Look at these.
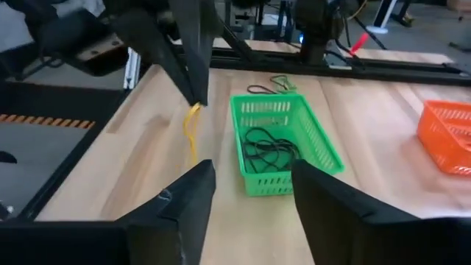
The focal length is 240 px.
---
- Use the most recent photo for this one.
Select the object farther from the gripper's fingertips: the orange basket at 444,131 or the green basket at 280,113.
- The orange basket.
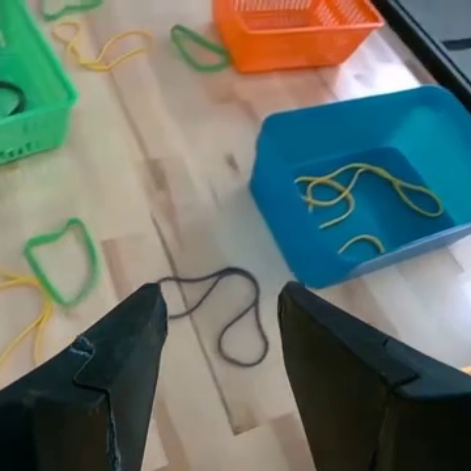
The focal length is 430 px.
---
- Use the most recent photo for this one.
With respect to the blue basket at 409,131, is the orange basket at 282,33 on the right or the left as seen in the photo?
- Left.
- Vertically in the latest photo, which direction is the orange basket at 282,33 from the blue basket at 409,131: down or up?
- Up.
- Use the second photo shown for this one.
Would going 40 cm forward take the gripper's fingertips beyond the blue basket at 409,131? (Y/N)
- Y.
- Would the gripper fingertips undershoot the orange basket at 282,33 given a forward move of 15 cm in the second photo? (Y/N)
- Y.
